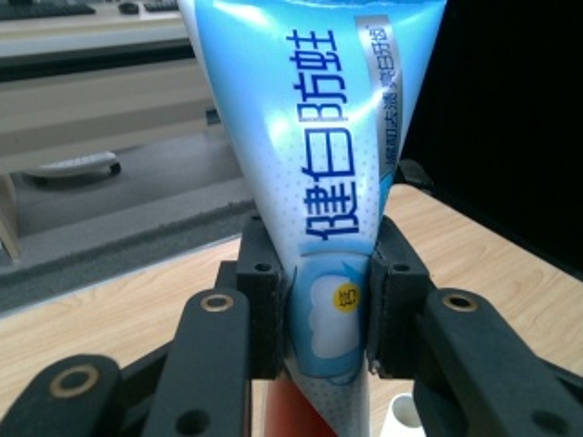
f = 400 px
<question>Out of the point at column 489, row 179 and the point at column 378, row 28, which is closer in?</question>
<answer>The point at column 378, row 28.</answer>
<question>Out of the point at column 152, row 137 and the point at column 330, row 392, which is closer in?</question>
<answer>The point at column 330, row 392.</answer>
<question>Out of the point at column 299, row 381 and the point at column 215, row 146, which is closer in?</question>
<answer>The point at column 299, row 381.</answer>
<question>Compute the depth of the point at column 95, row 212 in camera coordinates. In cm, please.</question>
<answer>170.2 cm.</answer>
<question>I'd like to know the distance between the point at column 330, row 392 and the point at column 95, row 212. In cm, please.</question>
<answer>183.5 cm.</answer>
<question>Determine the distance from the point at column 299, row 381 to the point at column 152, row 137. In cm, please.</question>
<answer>155.2 cm.</answer>
